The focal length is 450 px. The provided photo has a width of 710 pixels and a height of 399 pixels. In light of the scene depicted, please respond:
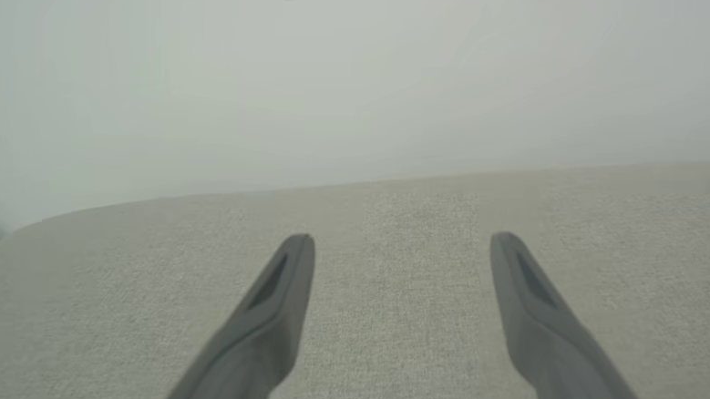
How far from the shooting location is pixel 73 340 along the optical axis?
30.0cm

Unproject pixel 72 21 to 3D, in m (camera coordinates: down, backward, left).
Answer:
(-0.224, -0.614, 0.353)

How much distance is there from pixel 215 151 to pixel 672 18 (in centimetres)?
64.5

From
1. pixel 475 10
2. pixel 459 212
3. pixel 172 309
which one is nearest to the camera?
pixel 172 309

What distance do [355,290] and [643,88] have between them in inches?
20.61

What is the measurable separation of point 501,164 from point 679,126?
0.262 m

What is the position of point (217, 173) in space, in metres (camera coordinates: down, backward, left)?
(-0.038, -0.703, 0.201)

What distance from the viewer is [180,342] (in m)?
0.281

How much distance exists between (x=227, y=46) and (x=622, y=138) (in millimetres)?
558

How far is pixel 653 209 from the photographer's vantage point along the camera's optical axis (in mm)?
334

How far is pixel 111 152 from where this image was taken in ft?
2.312

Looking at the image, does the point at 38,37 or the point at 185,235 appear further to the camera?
the point at 38,37

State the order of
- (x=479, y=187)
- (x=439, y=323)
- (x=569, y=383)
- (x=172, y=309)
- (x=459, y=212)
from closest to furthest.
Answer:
(x=569, y=383) → (x=439, y=323) → (x=172, y=309) → (x=459, y=212) → (x=479, y=187)

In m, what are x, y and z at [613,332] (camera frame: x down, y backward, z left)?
(0.075, -0.229, -0.144)

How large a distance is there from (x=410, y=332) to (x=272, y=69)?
0.457 meters

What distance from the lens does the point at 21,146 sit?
71.5 centimetres

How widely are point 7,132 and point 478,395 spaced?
768 mm

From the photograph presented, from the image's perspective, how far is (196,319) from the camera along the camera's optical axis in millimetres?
297

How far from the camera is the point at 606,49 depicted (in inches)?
21.73

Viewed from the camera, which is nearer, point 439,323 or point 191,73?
point 439,323

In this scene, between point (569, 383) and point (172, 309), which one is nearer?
point (569, 383)

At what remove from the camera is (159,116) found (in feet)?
2.184

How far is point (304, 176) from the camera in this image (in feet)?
2.259
